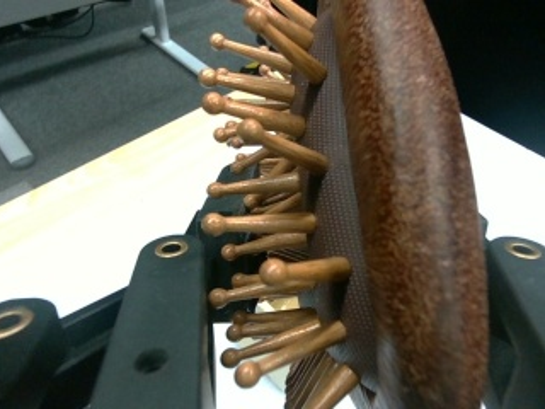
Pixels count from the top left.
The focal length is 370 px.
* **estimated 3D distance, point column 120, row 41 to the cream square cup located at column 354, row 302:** not in view
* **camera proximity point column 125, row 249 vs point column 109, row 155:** point column 125, row 249
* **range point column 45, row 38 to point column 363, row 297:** 212.2 centimeters
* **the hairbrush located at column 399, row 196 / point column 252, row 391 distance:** 25.7 centimeters
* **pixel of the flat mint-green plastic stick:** no flat mint-green plastic stick in this image
